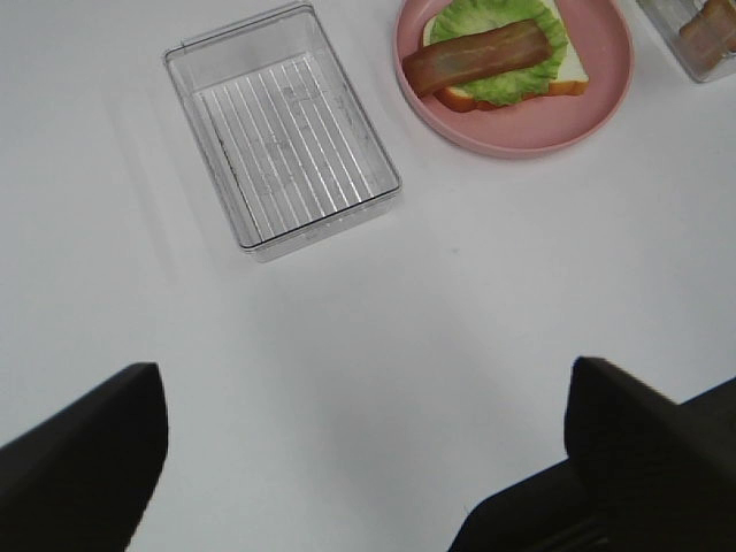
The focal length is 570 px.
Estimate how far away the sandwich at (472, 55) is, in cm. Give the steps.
Real size ≈ 14.7 cm
Endpoints: (409, 55), (577, 55)
Size in the image = 577 - 409 = 168 px
Depth = focal length * real size / size in the image = 570 * 14.7 / 168 = 49.9 cm
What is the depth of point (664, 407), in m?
0.095
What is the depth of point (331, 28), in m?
0.537
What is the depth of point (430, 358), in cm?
43.8
